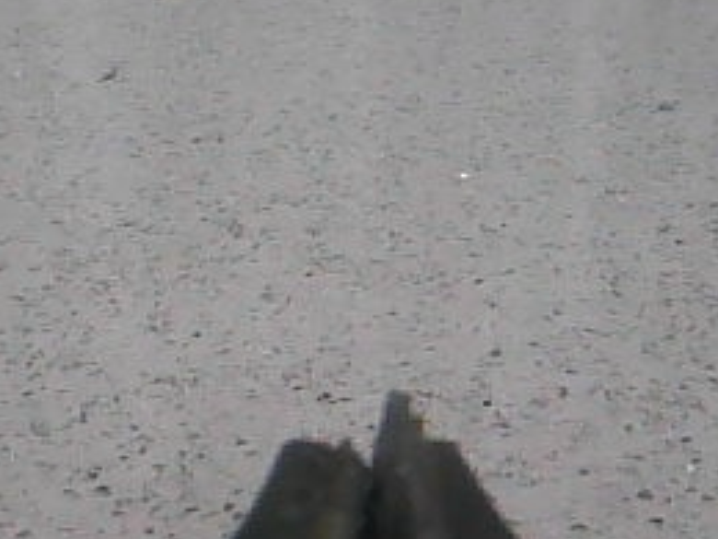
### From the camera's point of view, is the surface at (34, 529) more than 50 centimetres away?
nope

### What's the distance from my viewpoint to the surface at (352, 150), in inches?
About 15.4 inches from the camera.

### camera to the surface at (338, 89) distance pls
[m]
Looks like 0.436 metres.

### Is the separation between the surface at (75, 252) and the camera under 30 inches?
yep

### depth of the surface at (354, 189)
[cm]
Close to 36.6 centimetres.

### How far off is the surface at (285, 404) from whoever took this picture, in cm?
I'd estimate 27.3 centimetres.

